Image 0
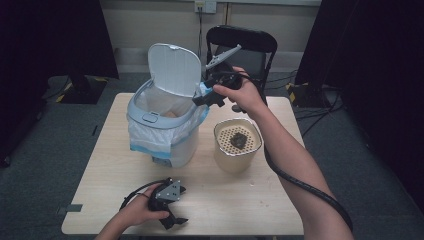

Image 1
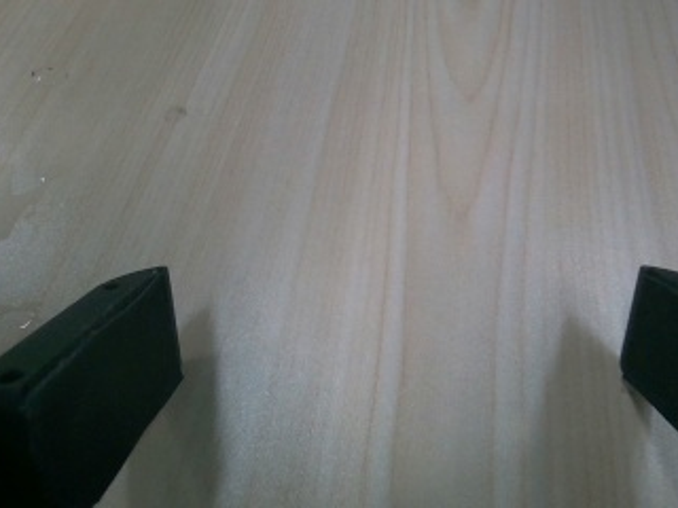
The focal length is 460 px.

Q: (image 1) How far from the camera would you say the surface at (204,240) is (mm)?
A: 111
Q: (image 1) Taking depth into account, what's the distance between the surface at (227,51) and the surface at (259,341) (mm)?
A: 94
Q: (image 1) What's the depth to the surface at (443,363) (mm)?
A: 96
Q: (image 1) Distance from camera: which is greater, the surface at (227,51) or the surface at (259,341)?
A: surface at (227,51)
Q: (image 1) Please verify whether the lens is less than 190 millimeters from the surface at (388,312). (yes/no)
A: yes
